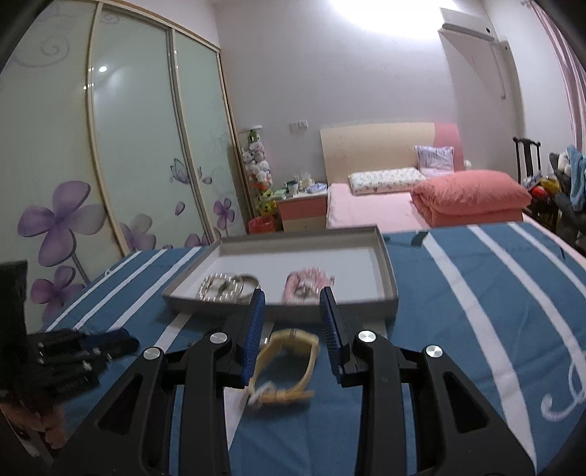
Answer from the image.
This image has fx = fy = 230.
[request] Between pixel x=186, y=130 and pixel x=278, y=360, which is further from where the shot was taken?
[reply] Pixel x=186, y=130.
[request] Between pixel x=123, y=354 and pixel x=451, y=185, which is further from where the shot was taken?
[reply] Pixel x=451, y=185.
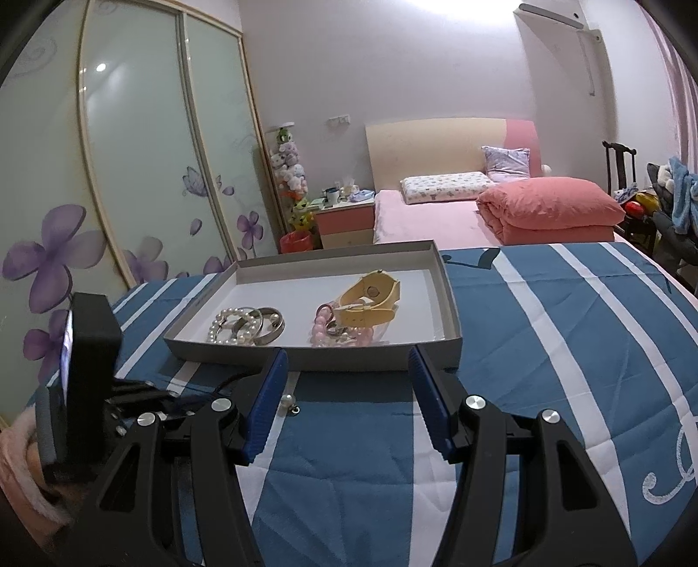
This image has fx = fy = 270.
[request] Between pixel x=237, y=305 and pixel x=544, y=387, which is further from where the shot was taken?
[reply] Pixel x=237, y=305.
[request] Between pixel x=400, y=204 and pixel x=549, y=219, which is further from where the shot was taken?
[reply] Pixel x=400, y=204.
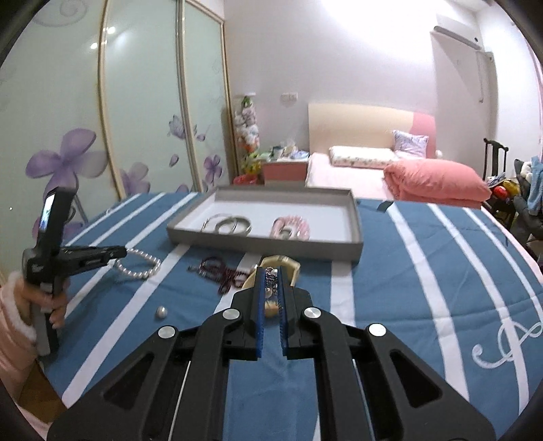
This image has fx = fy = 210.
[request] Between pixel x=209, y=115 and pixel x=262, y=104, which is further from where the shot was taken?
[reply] Pixel x=262, y=104.
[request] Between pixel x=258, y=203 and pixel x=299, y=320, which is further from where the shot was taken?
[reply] Pixel x=258, y=203.
